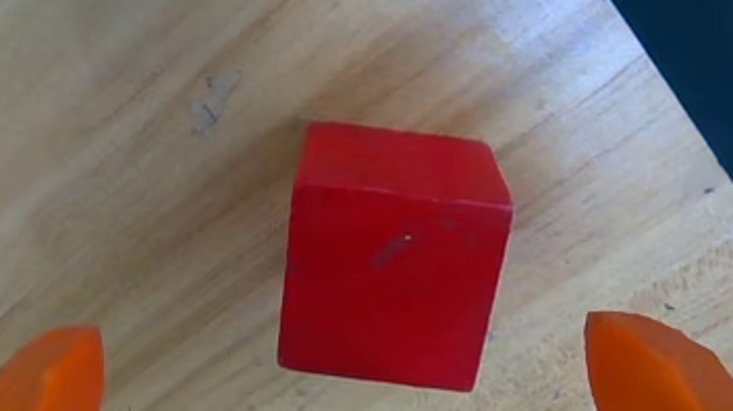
The red cube has a width of 3.9 cm.
